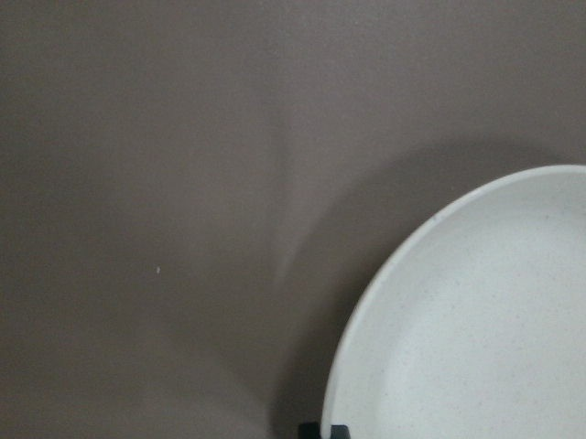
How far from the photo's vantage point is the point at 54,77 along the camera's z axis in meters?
0.149

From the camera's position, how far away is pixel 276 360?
17.1 cm

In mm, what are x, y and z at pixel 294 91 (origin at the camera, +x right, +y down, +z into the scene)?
(0, -52, 168)

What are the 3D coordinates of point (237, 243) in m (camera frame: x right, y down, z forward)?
(-0.022, 0.008, 0.166)

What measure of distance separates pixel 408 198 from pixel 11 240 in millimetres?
152

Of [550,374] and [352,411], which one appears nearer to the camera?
[352,411]

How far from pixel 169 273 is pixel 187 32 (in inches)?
3.54

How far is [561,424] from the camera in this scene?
19.2 centimetres

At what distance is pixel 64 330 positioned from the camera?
0.504ft

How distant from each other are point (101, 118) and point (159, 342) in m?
0.085

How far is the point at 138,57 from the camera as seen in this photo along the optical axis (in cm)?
15.5

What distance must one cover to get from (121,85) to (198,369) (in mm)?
110

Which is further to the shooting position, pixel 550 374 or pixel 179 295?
pixel 550 374

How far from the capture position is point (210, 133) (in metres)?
0.161

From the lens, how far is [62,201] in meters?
0.151

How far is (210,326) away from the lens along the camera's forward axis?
0.541 ft

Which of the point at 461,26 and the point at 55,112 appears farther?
the point at 461,26

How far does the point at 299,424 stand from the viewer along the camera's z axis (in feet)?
0.521

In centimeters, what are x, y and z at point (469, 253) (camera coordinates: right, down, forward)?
(7.3, 1.3, 17.8)

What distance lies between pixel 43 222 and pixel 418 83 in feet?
0.510

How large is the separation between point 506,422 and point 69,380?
0.180 meters
